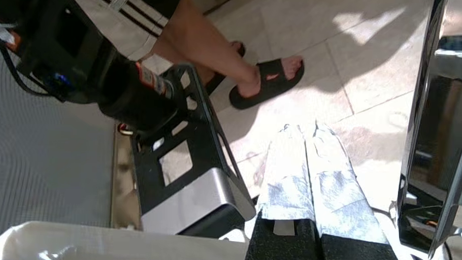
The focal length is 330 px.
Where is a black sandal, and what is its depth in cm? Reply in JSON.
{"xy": [274, 86], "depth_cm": 130.1}
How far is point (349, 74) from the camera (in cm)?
123.3
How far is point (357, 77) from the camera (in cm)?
120.9
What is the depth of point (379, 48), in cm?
122.9
